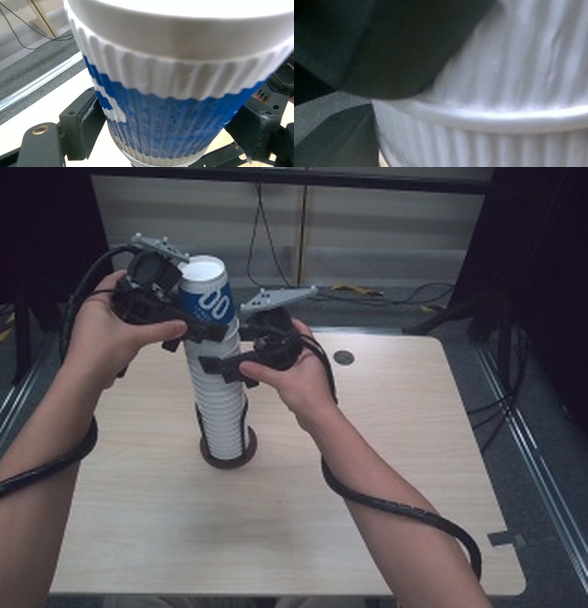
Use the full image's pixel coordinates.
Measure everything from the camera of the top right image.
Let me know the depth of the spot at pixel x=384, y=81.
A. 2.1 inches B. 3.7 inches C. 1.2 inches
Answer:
A
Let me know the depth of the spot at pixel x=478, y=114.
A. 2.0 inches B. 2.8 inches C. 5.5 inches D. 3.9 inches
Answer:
A
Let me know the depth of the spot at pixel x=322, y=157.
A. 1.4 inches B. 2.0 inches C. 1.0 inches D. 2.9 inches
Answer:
D
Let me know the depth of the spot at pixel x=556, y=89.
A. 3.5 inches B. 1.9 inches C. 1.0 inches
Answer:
B
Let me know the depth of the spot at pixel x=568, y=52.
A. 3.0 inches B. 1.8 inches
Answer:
B
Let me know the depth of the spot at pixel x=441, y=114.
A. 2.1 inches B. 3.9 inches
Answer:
A
